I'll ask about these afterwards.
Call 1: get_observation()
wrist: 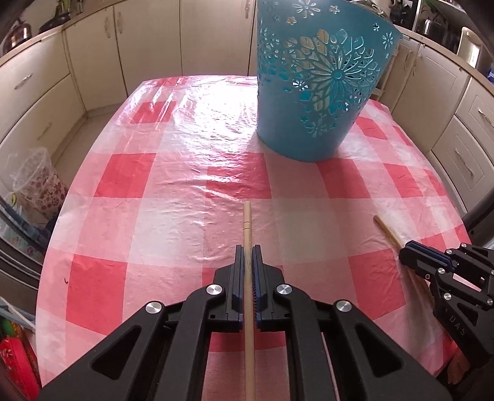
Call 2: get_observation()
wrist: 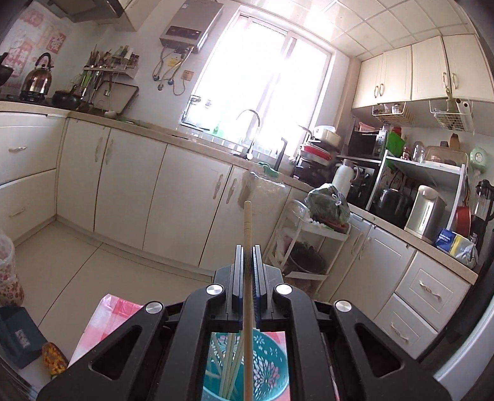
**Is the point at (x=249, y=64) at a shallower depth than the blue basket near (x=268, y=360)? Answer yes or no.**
no

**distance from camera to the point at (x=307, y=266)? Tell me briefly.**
The camera sees the point at (x=307, y=266) at a depth of 1057 millimeters.

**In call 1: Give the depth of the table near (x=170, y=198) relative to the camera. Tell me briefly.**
The table near (x=170, y=198) is at a depth of 149 millimeters.

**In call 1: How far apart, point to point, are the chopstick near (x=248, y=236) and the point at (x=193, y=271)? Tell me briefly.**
Taking depth into account, the chopstick near (x=248, y=236) and the point at (x=193, y=271) are 44 millimeters apart.

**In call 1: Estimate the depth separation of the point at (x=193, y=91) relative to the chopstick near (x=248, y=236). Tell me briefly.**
The range offset of the point at (x=193, y=91) beyond the chopstick near (x=248, y=236) is 127 millimeters.

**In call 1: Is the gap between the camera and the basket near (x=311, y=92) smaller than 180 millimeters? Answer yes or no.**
yes

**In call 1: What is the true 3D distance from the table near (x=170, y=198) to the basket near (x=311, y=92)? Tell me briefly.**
The straight-line distance between the table near (x=170, y=198) and the basket near (x=311, y=92) is 139 millimeters.

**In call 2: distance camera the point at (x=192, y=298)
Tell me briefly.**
The point at (x=192, y=298) lies at roughly 71 millimeters from the camera.

